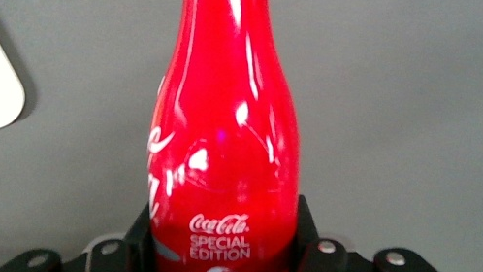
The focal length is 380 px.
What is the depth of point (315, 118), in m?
0.430
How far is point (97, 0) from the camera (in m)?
0.379
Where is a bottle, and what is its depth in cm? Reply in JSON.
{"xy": [224, 135], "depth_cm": 10.2}
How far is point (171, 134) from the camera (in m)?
0.106
